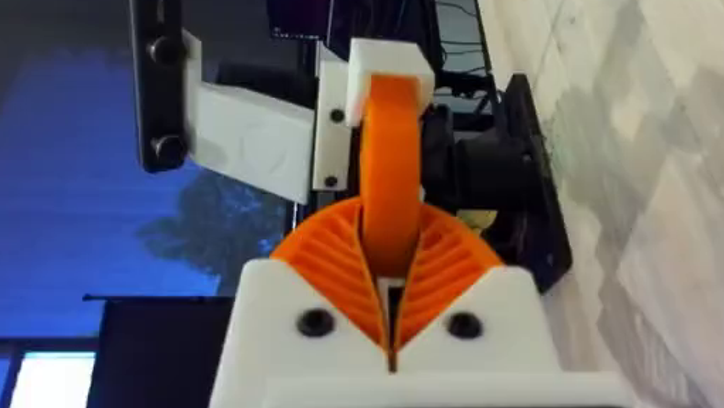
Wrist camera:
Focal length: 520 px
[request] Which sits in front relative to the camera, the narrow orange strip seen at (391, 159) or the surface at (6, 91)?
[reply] The narrow orange strip seen at (391, 159).
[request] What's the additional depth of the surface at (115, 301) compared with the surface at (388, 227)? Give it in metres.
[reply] 1.90 m.
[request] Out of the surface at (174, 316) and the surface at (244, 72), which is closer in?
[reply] The surface at (244, 72).
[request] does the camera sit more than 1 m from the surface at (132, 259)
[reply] Yes.
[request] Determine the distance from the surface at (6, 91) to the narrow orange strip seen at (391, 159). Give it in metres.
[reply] 3.37 m.
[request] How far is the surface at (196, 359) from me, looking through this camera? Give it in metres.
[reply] 1.97 m.
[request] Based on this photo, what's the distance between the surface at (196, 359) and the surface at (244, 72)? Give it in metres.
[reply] 1.82 m.
